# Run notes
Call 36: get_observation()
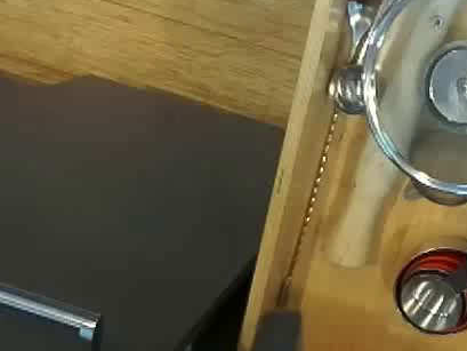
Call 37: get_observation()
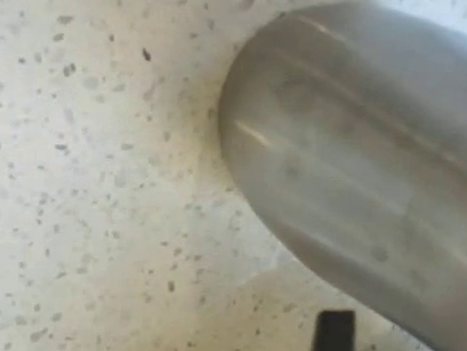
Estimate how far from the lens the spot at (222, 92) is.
about 28.8 centimeters
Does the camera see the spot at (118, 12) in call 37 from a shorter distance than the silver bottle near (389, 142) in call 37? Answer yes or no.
no
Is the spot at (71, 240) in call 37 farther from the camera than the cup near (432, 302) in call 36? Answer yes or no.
no
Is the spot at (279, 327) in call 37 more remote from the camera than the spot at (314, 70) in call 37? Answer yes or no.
yes
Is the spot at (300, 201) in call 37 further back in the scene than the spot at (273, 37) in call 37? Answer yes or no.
no
